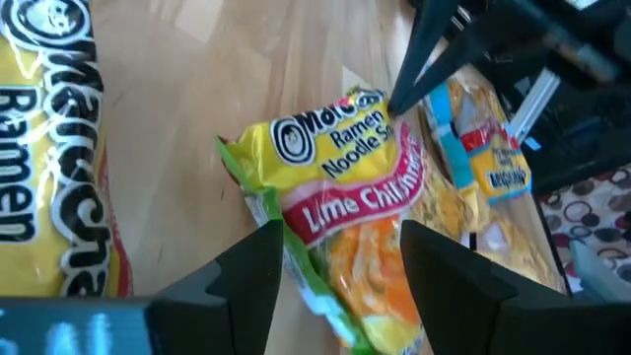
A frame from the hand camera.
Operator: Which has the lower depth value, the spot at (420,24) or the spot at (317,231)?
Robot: The spot at (317,231)
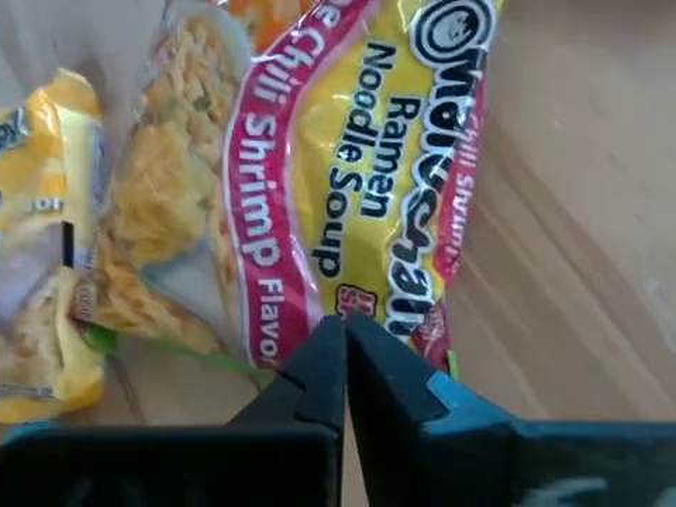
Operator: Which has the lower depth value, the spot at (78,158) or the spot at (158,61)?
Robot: The spot at (158,61)
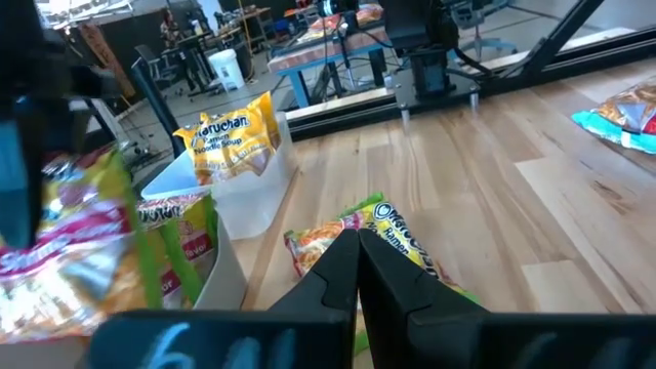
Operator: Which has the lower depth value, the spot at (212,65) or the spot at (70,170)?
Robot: The spot at (70,170)
